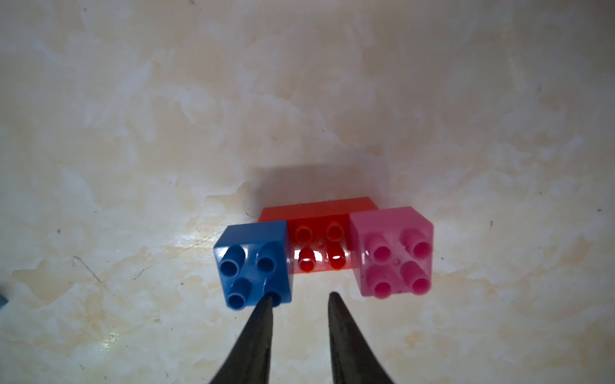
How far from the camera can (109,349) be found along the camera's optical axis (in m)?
0.164

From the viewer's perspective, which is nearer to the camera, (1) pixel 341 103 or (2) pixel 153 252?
(1) pixel 341 103

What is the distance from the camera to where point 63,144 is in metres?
0.126

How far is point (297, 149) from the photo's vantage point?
0.407 ft

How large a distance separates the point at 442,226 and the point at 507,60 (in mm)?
89

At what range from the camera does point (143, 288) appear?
0.149 metres

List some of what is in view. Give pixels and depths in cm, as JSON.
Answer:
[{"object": "pink square brick", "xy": [393, 251], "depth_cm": 9.3}, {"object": "dark blue square brick", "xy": [255, 262], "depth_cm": 9.8}, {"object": "red oblong brick", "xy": [319, 248], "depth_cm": 11.0}]

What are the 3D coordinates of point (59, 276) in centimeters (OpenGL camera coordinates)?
(-16.6, -5.9, -14.8)

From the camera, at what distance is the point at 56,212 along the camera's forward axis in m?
0.136

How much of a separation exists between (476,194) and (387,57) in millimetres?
91

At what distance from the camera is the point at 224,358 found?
0.164m

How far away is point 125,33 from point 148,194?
8.1 centimetres

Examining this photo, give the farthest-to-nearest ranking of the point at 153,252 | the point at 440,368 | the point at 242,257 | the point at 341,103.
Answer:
the point at 440,368 > the point at 153,252 > the point at 341,103 > the point at 242,257

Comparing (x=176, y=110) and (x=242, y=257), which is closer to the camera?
(x=242, y=257)

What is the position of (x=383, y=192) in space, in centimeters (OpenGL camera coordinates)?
(5.0, -0.3, -12.9)

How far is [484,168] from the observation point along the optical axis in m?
0.125

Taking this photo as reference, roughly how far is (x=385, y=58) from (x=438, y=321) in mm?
166

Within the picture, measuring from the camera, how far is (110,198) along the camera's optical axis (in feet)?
0.438
